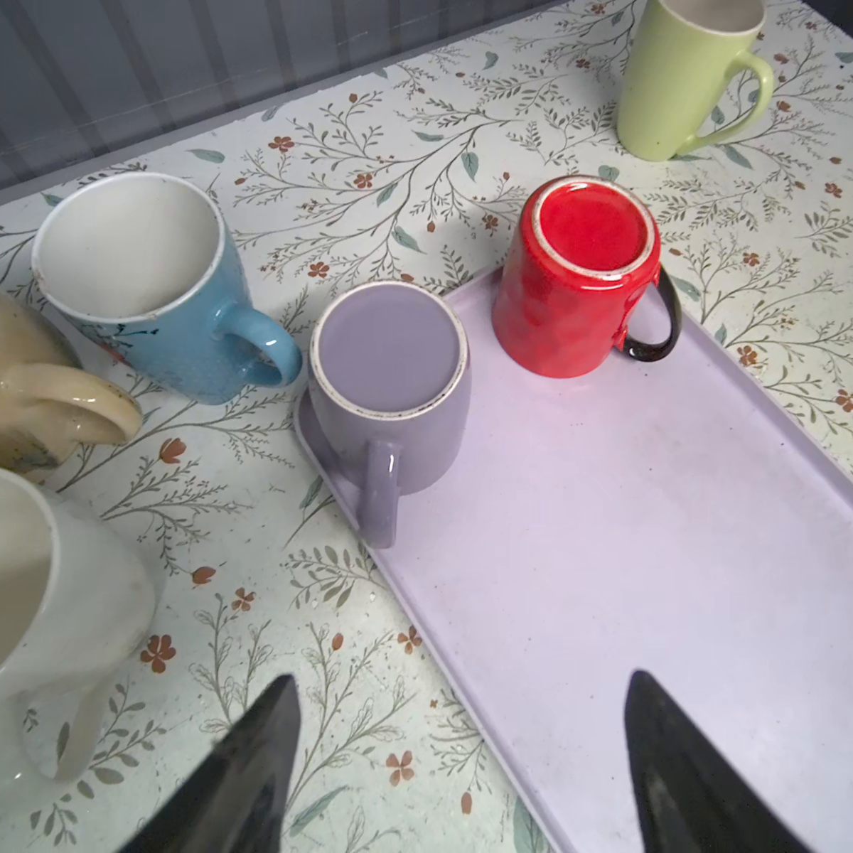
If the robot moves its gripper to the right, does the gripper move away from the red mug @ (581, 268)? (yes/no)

No.

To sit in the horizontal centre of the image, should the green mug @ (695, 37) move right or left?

Left.

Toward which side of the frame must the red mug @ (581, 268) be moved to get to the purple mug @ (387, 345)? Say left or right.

Left.

